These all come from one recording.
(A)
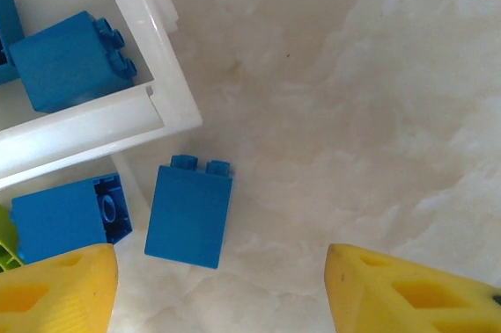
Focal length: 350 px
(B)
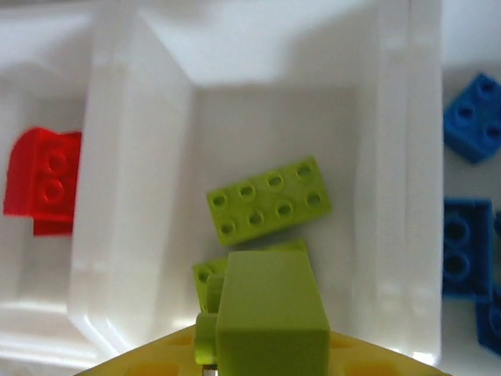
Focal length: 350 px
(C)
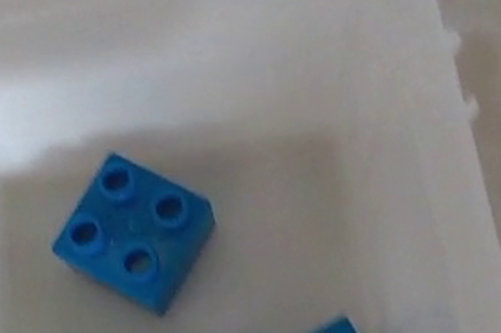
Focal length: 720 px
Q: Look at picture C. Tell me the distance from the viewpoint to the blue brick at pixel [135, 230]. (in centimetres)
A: ~18.5 cm
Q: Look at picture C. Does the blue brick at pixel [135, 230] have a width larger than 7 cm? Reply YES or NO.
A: NO
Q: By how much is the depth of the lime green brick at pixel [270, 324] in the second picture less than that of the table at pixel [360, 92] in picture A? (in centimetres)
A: 11.2 cm
